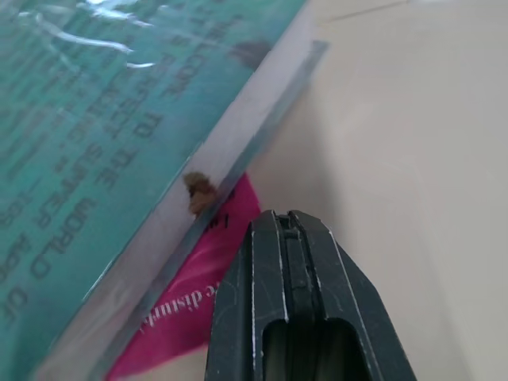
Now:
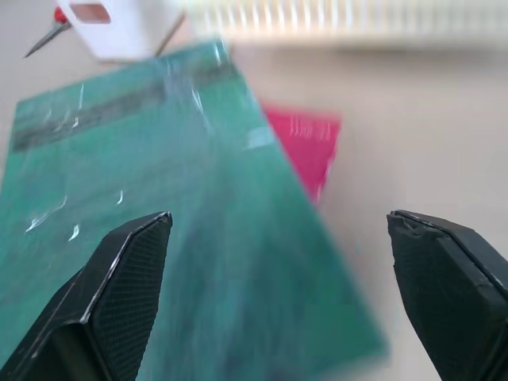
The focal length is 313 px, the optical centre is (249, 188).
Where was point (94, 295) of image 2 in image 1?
on the gripper
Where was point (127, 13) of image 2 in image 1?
out of view
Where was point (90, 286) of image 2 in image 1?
on the gripper
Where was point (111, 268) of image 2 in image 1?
on the gripper
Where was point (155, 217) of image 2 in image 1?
on the gripper
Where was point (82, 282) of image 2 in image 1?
on the gripper
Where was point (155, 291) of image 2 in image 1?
on the gripper
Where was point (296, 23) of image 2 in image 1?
out of view
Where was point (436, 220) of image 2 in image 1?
on the gripper
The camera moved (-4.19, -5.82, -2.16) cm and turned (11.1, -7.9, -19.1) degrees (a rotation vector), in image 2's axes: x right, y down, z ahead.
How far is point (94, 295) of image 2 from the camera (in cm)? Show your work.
Same point in image 1: it moves with the camera, so can't triangulate
Depth ≈ 5.9 cm
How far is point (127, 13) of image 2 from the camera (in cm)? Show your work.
Same point in image 1: out of view, so can't triangulate
Depth ≈ 29.5 cm
